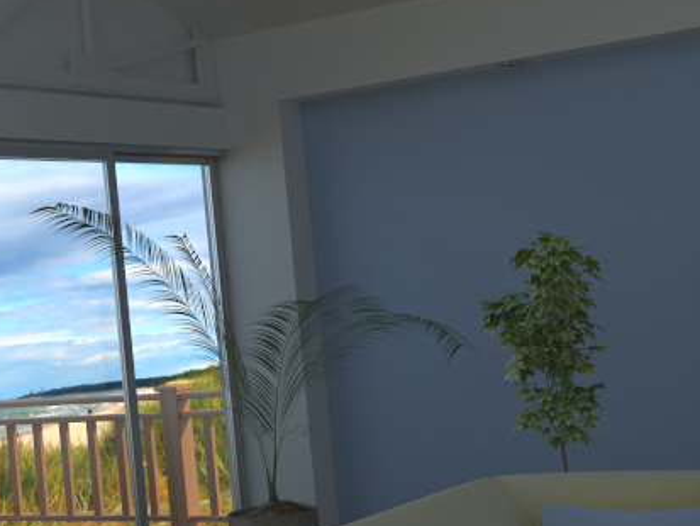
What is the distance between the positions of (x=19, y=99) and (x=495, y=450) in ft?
8.91

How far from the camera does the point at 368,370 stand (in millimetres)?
7387

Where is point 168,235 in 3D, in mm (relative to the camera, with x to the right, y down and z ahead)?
(-872, -134, 7196)

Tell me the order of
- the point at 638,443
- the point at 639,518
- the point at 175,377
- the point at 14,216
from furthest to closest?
the point at 175,377, the point at 638,443, the point at 14,216, the point at 639,518

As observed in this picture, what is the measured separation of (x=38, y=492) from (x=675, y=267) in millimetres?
2895

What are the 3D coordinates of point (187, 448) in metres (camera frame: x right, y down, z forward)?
(-0.78, 0.89, 7.17)

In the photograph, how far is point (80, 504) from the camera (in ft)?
21.0

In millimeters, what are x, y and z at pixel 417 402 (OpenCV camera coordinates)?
(325, 675, 7258)

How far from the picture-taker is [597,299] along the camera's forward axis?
6783 millimetres

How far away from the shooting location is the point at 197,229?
7.40m

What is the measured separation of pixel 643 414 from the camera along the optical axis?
6.70m

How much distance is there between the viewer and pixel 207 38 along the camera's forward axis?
24.6ft

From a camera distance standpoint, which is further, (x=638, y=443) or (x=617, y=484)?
(x=638, y=443)

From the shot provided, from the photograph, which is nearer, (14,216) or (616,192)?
(14,216)

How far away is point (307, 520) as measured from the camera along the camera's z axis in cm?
613

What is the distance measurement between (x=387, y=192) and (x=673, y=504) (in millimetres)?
3388

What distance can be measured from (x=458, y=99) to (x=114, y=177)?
1.65m

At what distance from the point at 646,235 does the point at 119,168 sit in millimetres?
2402

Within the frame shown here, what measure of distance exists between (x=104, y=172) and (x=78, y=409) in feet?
3.55

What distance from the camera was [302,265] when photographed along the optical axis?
742cm

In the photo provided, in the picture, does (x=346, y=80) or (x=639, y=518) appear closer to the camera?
(x=639, y=518)

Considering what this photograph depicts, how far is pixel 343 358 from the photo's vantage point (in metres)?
7.46

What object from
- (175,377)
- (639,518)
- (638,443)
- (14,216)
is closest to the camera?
(639,518)
